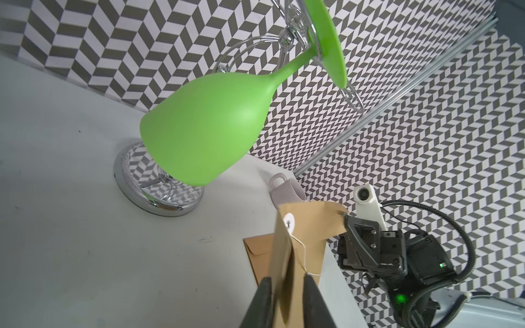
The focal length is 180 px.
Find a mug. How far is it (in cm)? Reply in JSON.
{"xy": [287, 193], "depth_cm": 60.0}
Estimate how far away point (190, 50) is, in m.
0.383
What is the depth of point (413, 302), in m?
0.286
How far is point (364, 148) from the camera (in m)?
0.843
